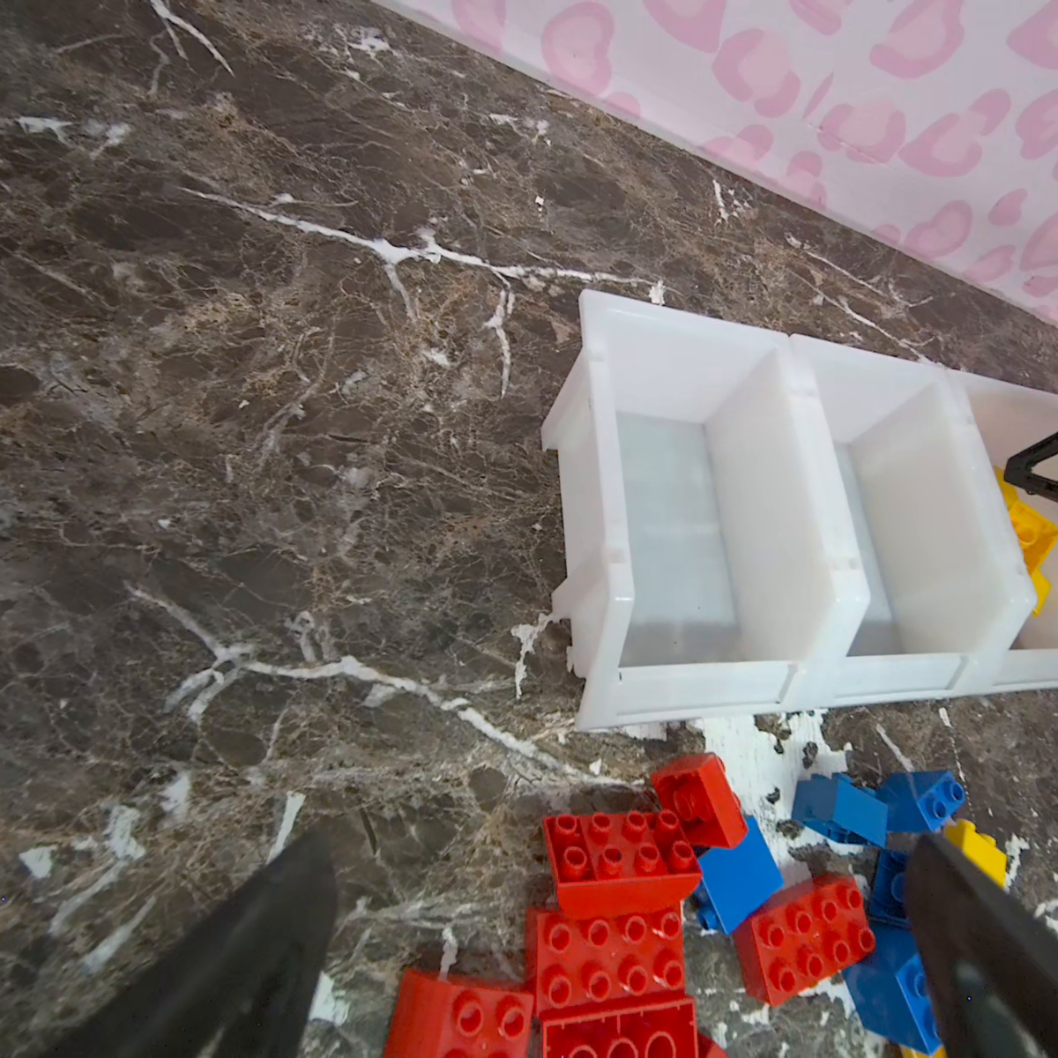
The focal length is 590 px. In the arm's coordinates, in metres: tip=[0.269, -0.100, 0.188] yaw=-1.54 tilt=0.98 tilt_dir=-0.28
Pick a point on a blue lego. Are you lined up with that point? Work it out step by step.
Blue lego: pixel (739, 872)
Spot straight below the gripper: (440, 843)
Error right in the picture ~ 0.132 m
Error up in the picture ~ -0.012 m
Picture right, in the arm's axes = (cos(yaw), sin(yaw)) = (cos(-1.54), sin(-1.54)) = (0.031, -1.000)
Picture up, in the arm's axes = (-sin(yaw), cos(yaw)) = (1.000, 0.031)
Move = error right * picture right + error up * picture up = 0.132 * (0.031, -1.000) + (-0.012) * (1.000, 0.031) = (-0.008, -0.132) m
Goal = tip + move = (0.269, -0.100) + (-0.008, -0.132) = (0.261, -0.232) m
Length of the move = sqrt((-0.008)**2 + (-0.132)**2) = 0.132 m
Lined up (within 0.02 m)? 0.132 >= 0.02, so no
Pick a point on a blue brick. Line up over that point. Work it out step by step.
Blue brick: pixel (921, 795)
Spot straight below the gripper: (440, 843)
Error right in the picture ~ 0.231 m
Error up in the picture ~ 0.018 m
Picture right, in the arm's axes = (cos(yaw), sin(yaw)) = (cos(-1.54), sin(-1.54)) = (0.031, -1.000)
Picture up, in the arm's axes = (-sin(yaw), cos(yaw)) = (1.000, 0.031)
Move = error right * picture right + error up * picture up = 0.231 * (0.031, -1.000) + 0.018 * (1.000, 0.031) = (0.025, -0.230) m
Goal = tip + move = (0.269, -0.100) + (0.025, -0.230) = (0.294, -0.330) m
Length of the move = sqrt(0.025**2 + (-0.230)**2) = 0.231 m
Lined up to begin with (within 0.02 m)? 0.231 >= 0.02, so no
